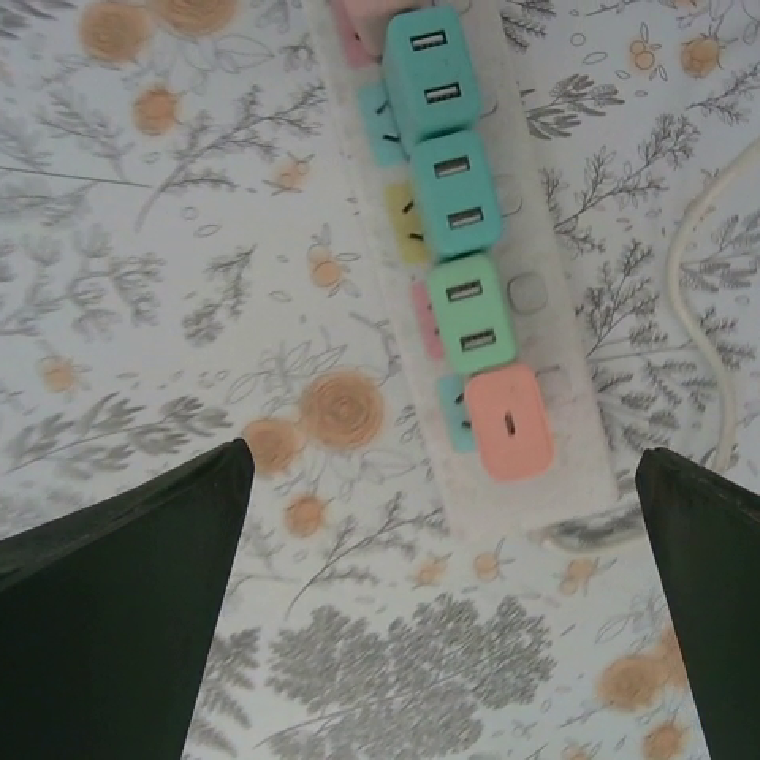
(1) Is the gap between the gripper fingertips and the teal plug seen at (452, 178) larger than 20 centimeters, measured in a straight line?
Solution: no
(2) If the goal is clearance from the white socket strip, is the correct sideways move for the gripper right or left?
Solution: left
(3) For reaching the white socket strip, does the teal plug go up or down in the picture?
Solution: down
